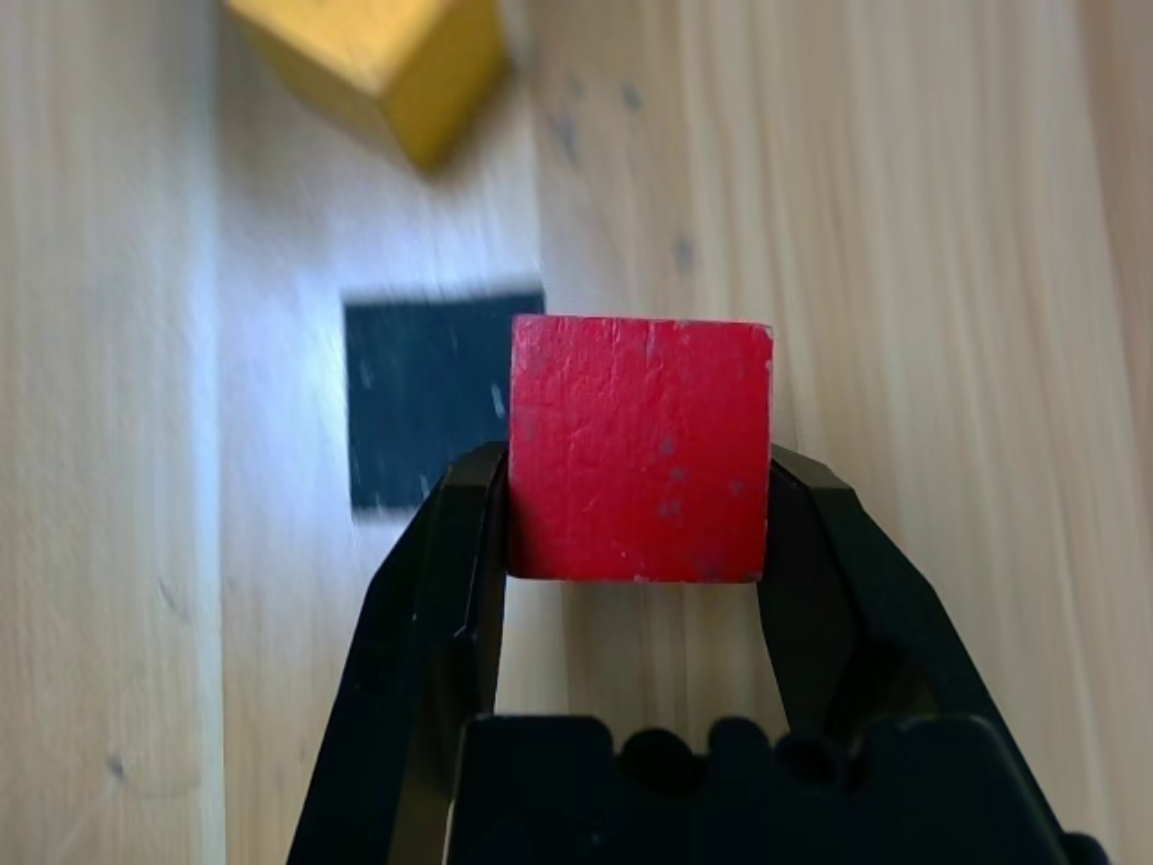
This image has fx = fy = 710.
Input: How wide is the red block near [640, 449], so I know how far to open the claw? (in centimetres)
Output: 4.2
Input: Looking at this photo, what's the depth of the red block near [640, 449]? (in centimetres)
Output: 11.3
